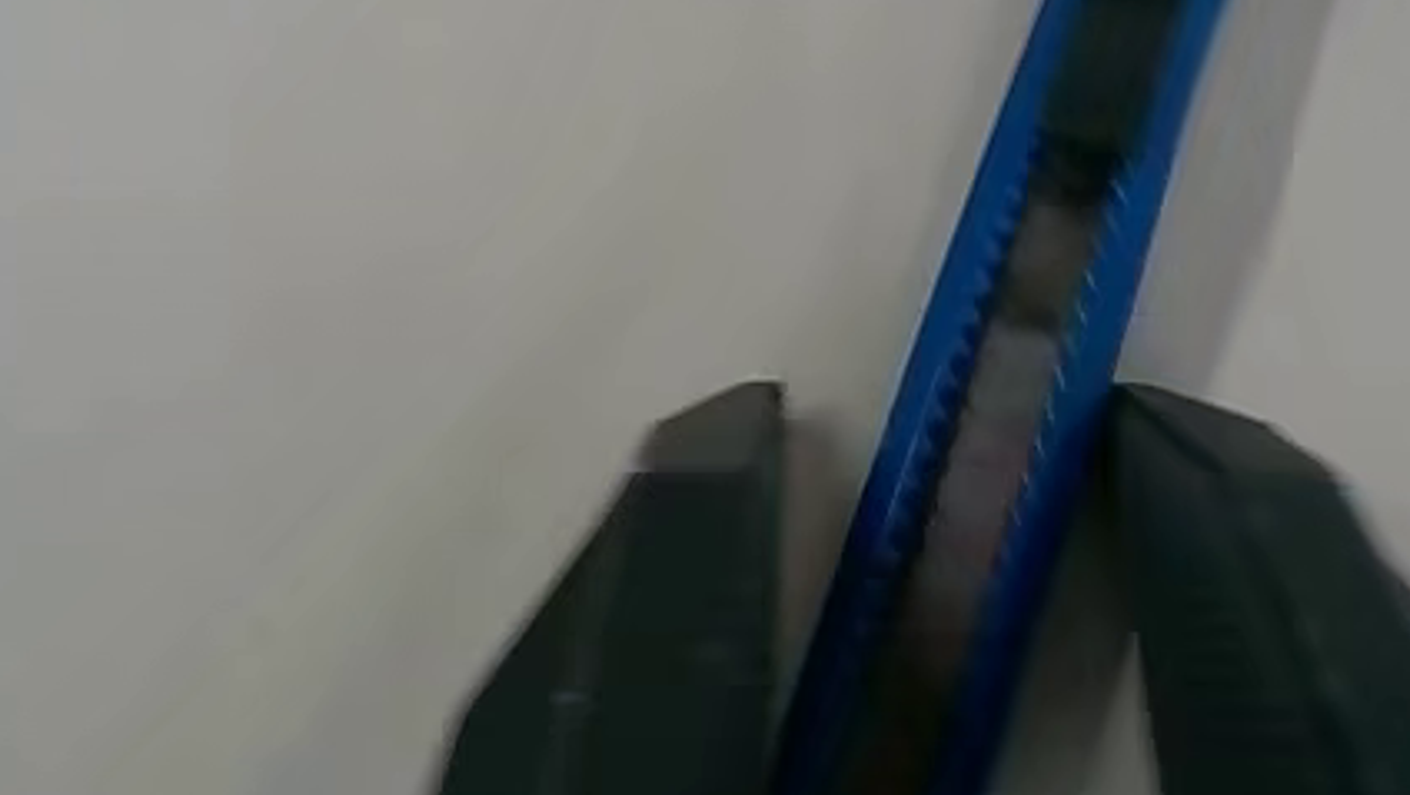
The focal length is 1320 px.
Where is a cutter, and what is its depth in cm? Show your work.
Position in the image: (1052, 347)
Edges: (900, 383), (1091, 443)
Size in the image = √((1091 - 900)² + (443 - 383)²) = 200 px
True size ≈ 1.4 cm
Depth = focal length × true size / size in the image = 1320 × 1.4 / 200 = 9.2 cm
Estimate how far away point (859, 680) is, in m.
0.090
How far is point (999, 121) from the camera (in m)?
0.102
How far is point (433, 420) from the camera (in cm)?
10.4
